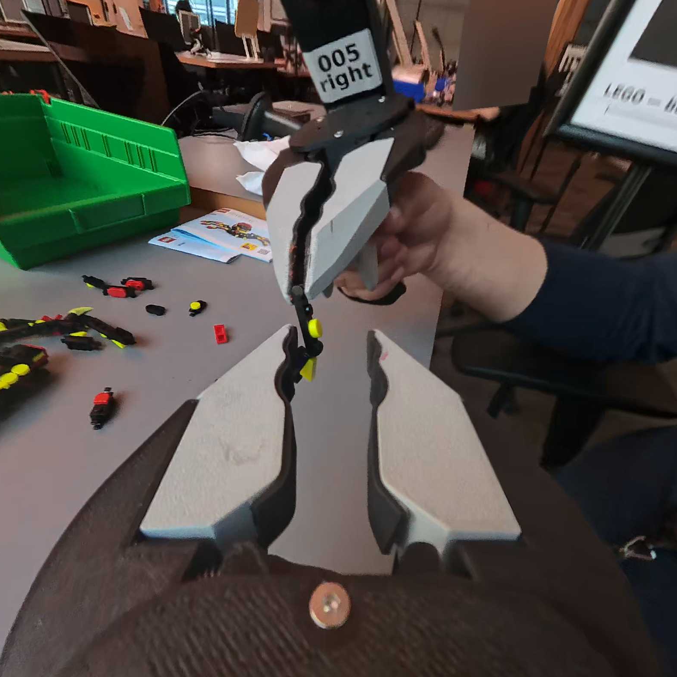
Taking 0.4 m as the threshold, is the surface at x=126, y=85 beyond it from the camera? Yes or no?
Yes.
How much distance separates the camera from the surface at x=41, y=501?
0.167 m.
Does the camera see the surface at x=541, y=229 at a greater distance than the surface at x=201, y=195? Yes or no?
Yes.
What is the true 3D distance from the surface at x=41, y=501 to the surface at x=52, y=30?
0.873 m.
Compute the depth of the surface at x=234, y=41 in camera coordinates.
3.321 m.
